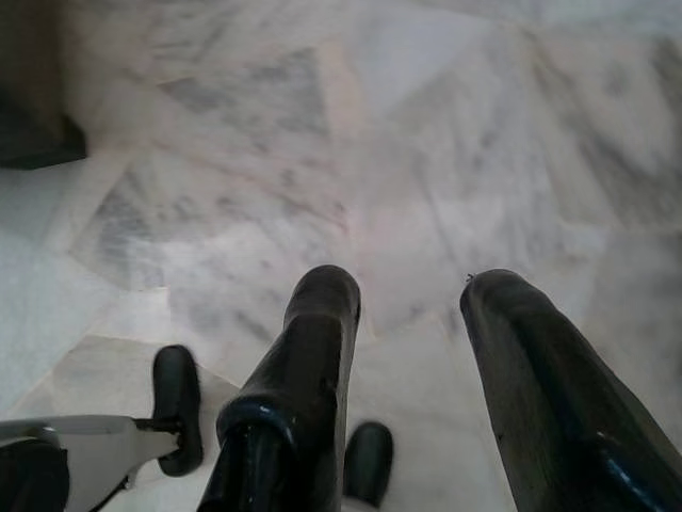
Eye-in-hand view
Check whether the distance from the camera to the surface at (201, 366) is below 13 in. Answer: no
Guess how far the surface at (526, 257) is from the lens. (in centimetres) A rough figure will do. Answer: 65
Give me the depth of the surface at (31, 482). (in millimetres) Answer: 336
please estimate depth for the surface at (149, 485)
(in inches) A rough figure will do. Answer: 26
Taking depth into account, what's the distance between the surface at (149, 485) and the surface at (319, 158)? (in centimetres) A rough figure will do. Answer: 57
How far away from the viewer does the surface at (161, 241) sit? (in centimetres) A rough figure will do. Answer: 71
